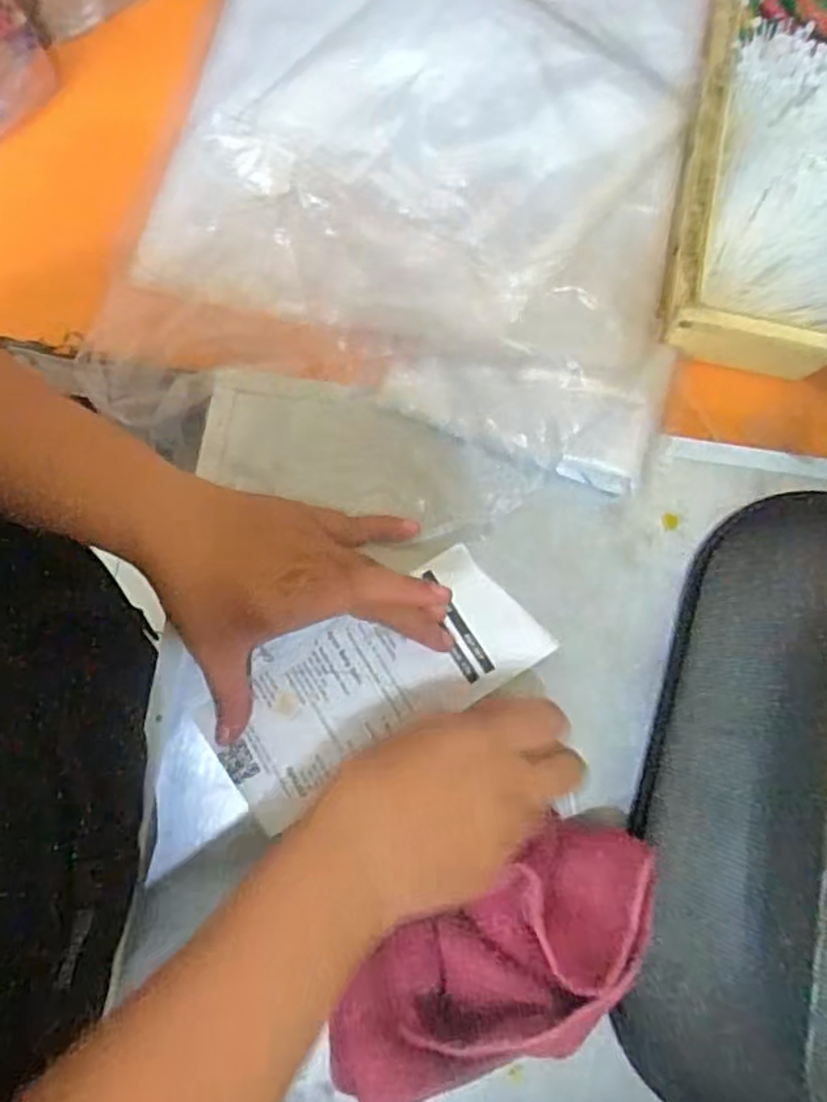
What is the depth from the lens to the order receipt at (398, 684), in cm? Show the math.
Edge pixels: (227, 775), (507, 592)
True size across the line of sight ≈ 18.3 cm
Size in pixels = √((507 - 227)² + (775 - 592)²) = 334 px
Focal length ≈ 760 px
Depth = focal length × true size / size in pixels = 760 × 18.3 / 334 = 41.6 cm
